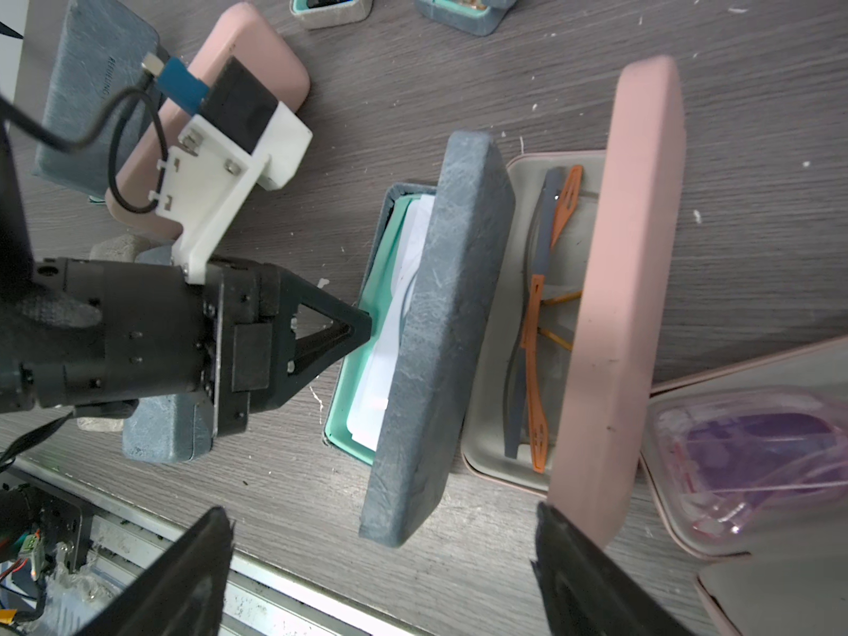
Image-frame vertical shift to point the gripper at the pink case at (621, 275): up
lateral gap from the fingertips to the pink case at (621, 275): right: 69 mm
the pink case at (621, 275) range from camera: 109 mm
